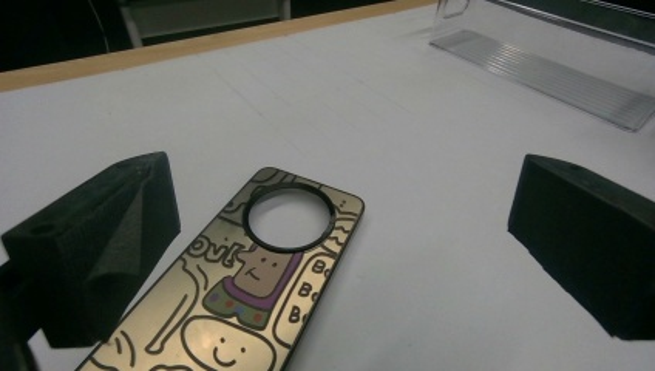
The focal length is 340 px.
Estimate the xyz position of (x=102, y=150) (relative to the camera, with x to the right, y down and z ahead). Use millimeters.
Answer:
(-201, -31, 298)

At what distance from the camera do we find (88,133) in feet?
1.009

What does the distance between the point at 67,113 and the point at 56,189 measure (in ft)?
0.408

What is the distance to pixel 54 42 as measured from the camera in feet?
4.271

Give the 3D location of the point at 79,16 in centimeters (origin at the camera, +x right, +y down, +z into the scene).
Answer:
(-97.7, -66.8, 130.9)

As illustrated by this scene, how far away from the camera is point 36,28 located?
1299mm

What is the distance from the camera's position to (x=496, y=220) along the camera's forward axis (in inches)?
11.69

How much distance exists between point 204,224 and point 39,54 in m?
1.589

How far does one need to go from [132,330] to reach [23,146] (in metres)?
0.186

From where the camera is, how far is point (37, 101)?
0.311 metres

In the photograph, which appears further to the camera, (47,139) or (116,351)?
(47,139)

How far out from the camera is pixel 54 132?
0.937ft

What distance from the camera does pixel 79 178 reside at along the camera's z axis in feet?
0.834

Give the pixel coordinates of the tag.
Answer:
[263, 286]

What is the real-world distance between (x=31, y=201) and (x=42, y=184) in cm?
2.1

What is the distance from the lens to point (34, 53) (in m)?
1.324
